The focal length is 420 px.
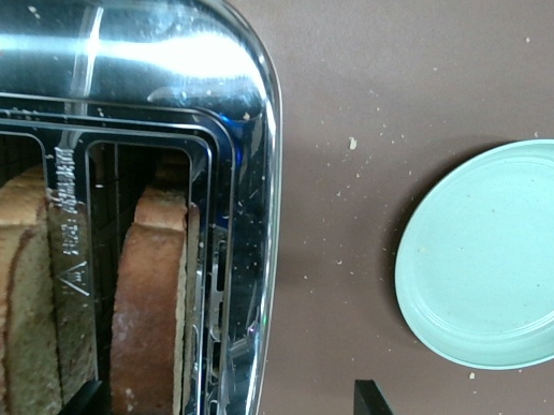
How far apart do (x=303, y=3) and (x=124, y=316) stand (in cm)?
26.4

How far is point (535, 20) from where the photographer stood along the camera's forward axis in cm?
31.4

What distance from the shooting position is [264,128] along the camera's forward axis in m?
0.145

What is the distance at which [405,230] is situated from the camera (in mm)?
326

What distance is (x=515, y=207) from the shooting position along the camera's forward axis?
1.122 feet

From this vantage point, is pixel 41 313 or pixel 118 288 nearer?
pixel 118 288

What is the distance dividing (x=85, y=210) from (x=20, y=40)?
0.059 meters

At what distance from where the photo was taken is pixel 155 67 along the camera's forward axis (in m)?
0.135

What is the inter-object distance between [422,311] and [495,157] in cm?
13.8

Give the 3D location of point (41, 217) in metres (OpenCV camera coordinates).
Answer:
(-0.082, 0.003, 0.140)

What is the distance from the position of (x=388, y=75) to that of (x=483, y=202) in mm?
127

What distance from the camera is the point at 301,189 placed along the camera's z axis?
1.108 ft

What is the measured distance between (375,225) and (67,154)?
10.23 inches

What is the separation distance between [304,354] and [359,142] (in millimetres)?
197

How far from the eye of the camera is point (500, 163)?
323mm

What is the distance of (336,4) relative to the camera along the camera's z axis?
0.999 ft

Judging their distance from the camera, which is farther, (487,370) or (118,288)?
(487,370)

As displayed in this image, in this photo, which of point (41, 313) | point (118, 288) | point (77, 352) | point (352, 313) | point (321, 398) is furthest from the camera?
point (321, 398)

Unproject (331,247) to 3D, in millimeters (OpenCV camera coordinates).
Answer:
(45, 34, 352)

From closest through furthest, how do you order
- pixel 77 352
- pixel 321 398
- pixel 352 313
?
pixel 77 352 < pixel 352 313 < pixel 321 398

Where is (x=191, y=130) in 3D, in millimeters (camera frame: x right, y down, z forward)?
(-29, -26, 141)

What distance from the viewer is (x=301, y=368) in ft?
1.257

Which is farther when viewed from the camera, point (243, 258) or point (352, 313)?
point (352, 313)
